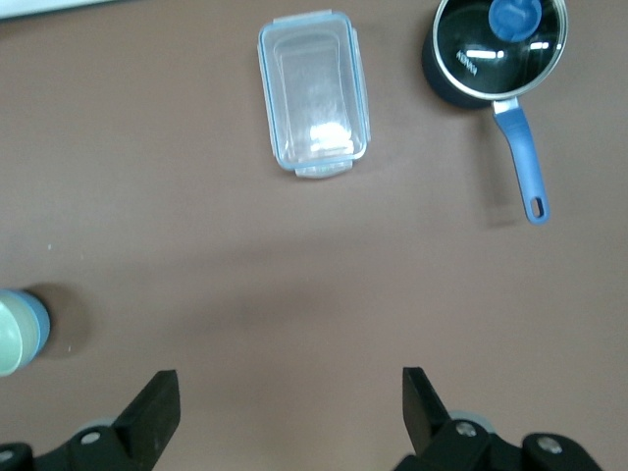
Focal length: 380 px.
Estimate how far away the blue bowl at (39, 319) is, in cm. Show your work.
Actual span ~ 11.5 cm
Edge pixels: (25, 291), (25, 365)
Span in the image = 365 - 291 = 74 px
Depth = focal length * actual span / span in the image = 380 * 11.5 / 74 = 59.1 cm
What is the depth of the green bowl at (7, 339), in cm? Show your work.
Actual span ~ 11.5 cm
Edge pixels: (25, 291), (25, 365)
Span in the image = 365 - 291 = 74 px
Depth = focal length * actual span / span in the image = 380 * 11.5 / 74 = 59.1 cm
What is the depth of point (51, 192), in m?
0.633
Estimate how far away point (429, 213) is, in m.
0.601
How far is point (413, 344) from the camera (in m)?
0.627
